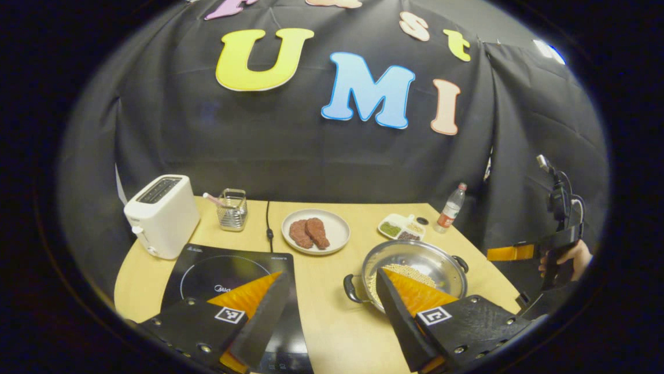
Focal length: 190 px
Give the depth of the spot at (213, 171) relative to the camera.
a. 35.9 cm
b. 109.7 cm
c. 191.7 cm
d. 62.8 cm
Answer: d
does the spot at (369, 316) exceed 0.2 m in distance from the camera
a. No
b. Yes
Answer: b
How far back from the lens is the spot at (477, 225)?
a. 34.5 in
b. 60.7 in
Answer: a
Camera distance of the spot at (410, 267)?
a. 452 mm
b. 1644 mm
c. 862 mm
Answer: a
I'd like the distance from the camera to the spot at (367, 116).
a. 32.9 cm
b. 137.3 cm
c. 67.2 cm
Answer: c
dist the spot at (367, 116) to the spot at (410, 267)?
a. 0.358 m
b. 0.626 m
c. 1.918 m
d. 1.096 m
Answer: b
